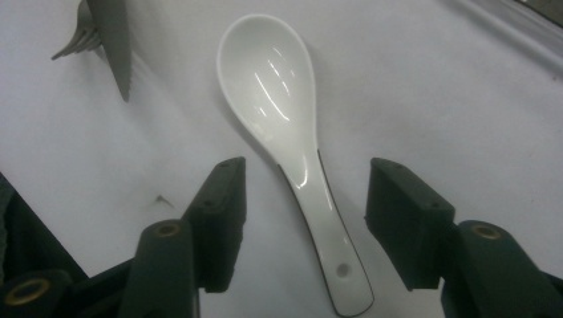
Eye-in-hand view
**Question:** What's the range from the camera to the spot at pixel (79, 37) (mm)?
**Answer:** 145

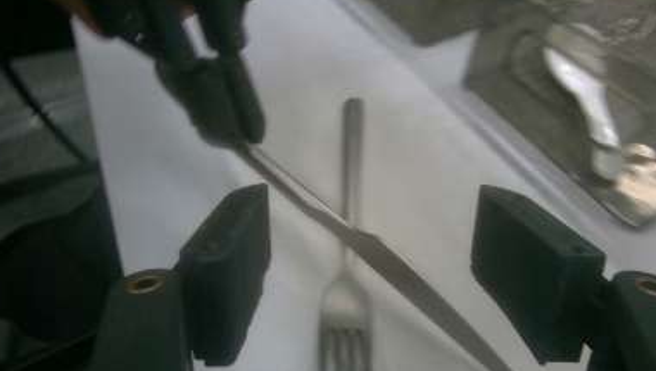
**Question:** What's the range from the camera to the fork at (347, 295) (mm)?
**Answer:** 178

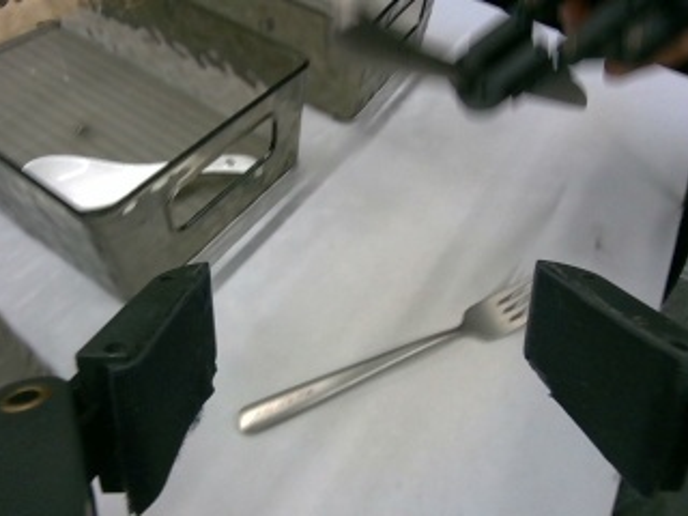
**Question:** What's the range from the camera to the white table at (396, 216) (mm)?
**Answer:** 306

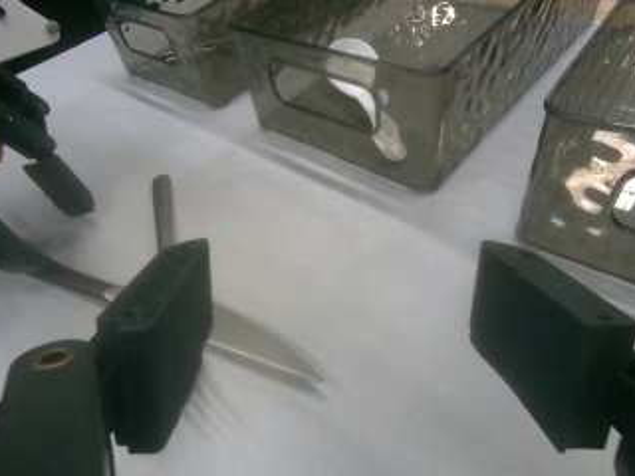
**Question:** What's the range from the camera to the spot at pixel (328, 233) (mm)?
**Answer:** 247

